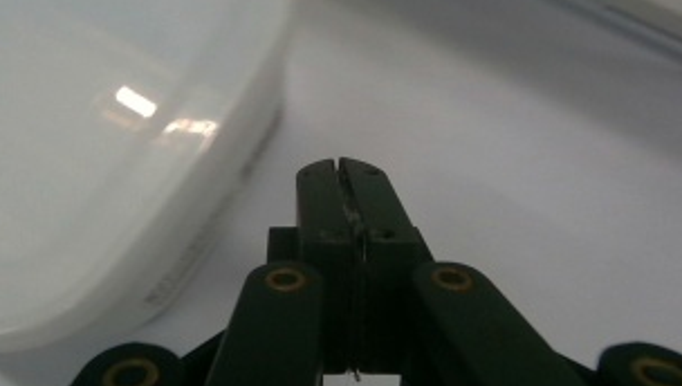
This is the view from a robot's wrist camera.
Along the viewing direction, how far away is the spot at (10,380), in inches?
5.4 inches
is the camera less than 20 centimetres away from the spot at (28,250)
yes
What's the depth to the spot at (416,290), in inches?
2.9 inches
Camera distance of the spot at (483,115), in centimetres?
17.9 centimetres
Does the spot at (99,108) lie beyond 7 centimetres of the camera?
yes
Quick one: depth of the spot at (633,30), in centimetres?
19.1 centimetres
